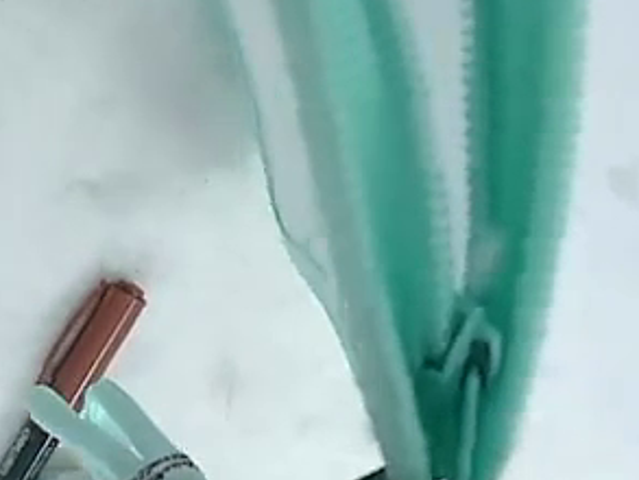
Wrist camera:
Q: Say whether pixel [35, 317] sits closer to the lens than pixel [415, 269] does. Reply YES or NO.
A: NO.
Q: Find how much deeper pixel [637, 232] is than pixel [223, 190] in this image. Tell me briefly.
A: 8.1cm behind.
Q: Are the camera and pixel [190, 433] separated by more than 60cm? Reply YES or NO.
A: NO.
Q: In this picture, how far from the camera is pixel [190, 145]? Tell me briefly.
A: Somewhere near 31.7cm.
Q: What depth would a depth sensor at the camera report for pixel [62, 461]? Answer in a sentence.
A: I'd estimate 31.5cm.
